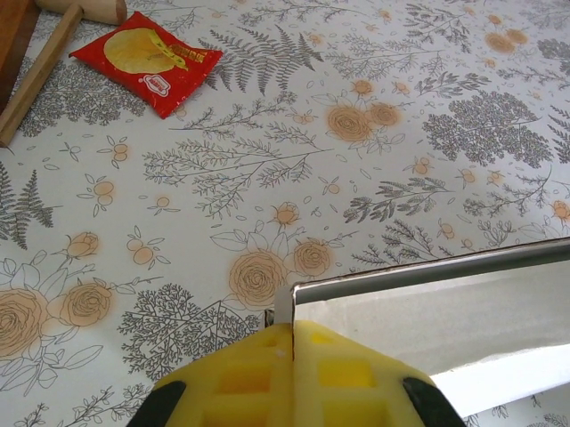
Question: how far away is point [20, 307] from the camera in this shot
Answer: 20.2 centimetres

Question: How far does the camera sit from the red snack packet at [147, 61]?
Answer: 29.2 centimetres

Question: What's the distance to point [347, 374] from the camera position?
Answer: 7.2 centimetres

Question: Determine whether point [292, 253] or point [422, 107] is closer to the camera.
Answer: point [292, 253]

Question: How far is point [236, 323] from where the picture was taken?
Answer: 21.9 centimetres

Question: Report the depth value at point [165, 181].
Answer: 25.9 centimetres

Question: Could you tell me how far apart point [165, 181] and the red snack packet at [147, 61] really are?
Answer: 11.3 centimetres

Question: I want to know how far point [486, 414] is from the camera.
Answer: 22.0 centimetres

